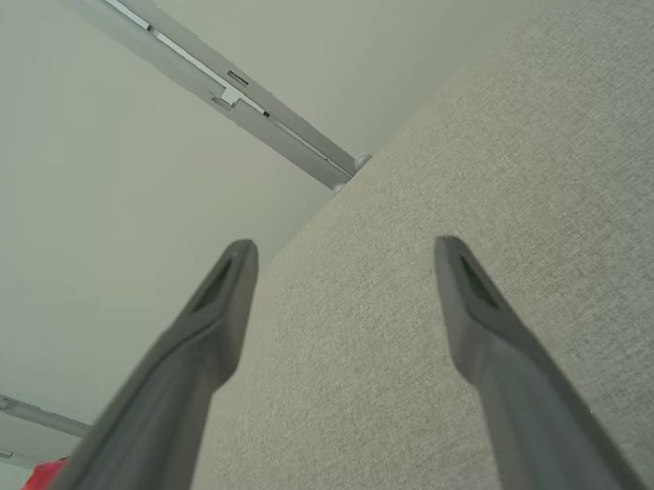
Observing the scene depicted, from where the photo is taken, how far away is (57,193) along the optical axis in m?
0.802

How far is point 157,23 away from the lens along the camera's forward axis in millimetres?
646

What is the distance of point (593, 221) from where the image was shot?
0.203 metres

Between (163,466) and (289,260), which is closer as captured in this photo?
(163,466)

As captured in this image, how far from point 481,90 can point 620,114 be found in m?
0.135

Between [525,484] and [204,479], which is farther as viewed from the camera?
[204,479]

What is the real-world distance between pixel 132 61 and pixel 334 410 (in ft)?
2.066

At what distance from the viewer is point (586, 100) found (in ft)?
0.798

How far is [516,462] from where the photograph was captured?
0.068 m

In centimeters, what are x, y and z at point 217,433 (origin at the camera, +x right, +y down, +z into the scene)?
(-9.1, 15.8, 38.5)

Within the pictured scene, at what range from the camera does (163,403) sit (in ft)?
0.227

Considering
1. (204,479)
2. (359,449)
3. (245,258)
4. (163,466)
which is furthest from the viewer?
(204,479)

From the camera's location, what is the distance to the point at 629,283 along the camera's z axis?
17.8cm

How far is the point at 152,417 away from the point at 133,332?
1066mm

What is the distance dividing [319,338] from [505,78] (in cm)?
23.7

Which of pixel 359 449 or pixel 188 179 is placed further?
pixel 188 179

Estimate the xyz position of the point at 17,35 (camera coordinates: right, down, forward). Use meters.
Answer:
(-0.461, -0.312, 0.637)

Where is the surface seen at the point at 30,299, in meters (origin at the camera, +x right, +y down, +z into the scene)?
(-0.632, 0.117, 0.954)

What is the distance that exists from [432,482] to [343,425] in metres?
0.072

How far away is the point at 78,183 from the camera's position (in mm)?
793

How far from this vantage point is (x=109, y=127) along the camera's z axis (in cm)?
73.3

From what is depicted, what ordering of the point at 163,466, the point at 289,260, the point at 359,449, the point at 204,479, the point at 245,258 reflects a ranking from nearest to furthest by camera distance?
the point at 163,466, the point at 245,258, the point at 359,449, the point at 204,479, the point at 289,260

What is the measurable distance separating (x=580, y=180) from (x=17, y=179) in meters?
0.882
